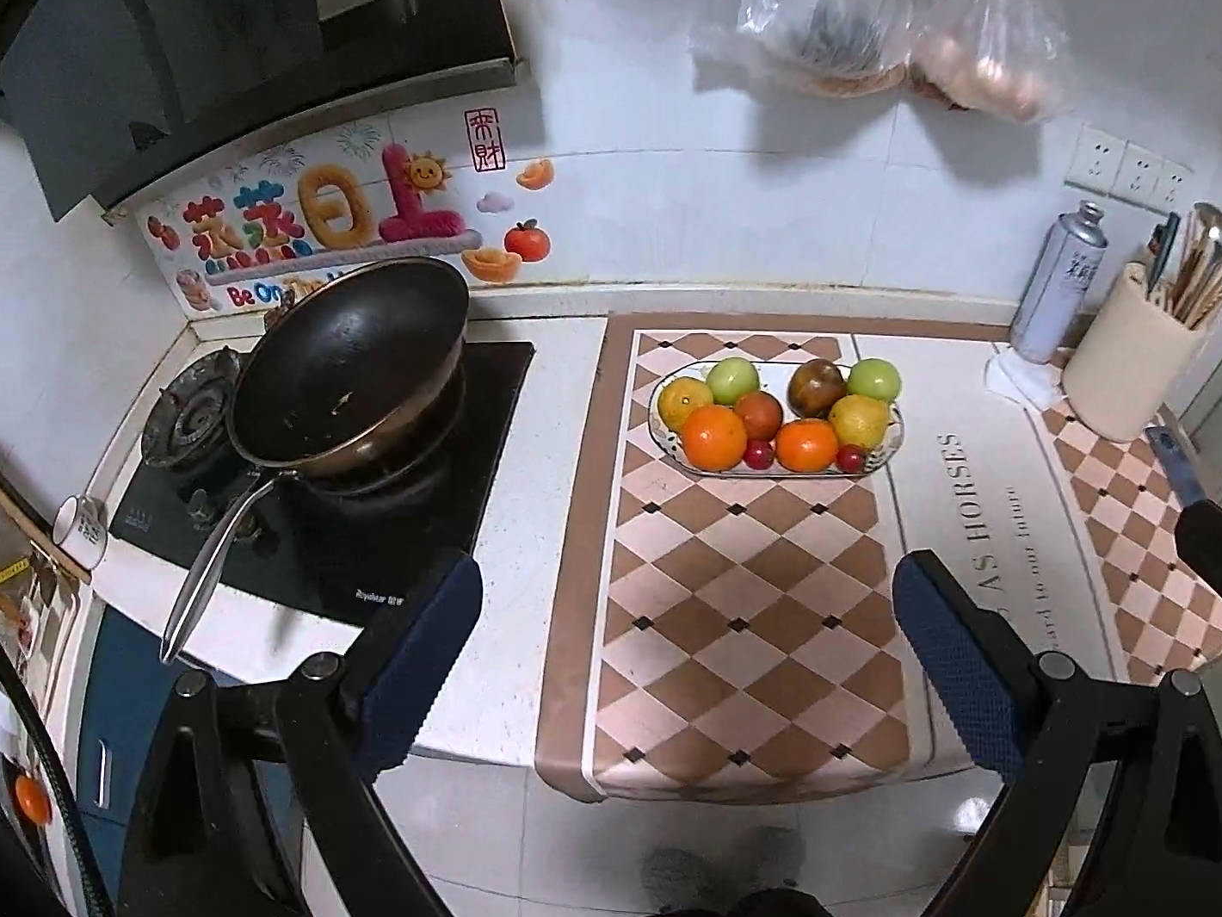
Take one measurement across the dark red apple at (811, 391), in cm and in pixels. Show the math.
Actual size ~ 6.6 cm
Opposite edges: (794, 411), (835, 365)
Size in pixels = sqrt((835 - 794)**2 + (411 - 365)**2) = 62 px
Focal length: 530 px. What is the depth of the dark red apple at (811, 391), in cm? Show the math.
Depth = focal length * actual size / size in pixels = 530 * 6.6 / 62 = 56.4 cm
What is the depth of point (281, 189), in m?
0.54
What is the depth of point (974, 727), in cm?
7.0
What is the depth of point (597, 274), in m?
0.68
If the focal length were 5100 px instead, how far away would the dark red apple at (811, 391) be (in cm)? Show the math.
Depth = focal length * actual size / size in pixels = 5100 * 6.6 / 62 = 542.9 cm
